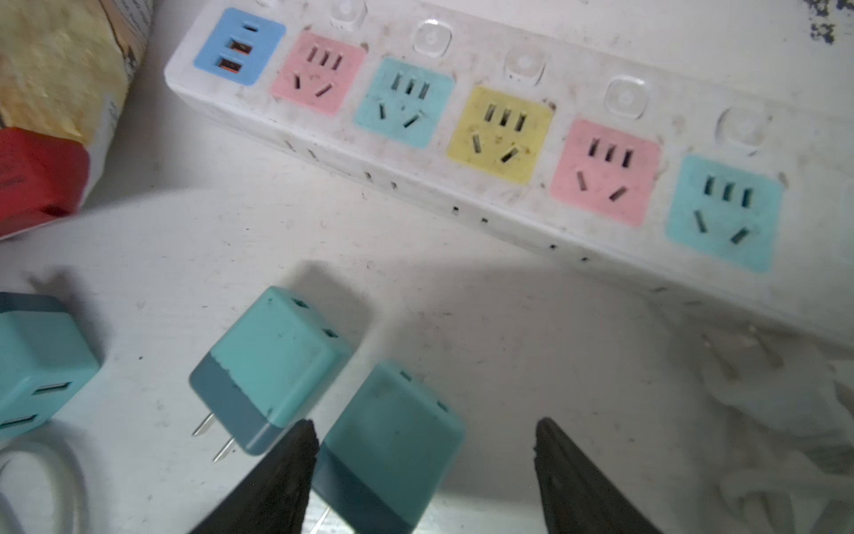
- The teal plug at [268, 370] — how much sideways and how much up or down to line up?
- 2.2 inches left, then 0.2 inches up.
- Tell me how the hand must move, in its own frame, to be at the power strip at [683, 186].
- 3.8 inches right, then 2.4 inches up, then 1.8 inches forward.
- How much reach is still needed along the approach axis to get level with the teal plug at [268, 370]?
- Approx. 0.8 inches.
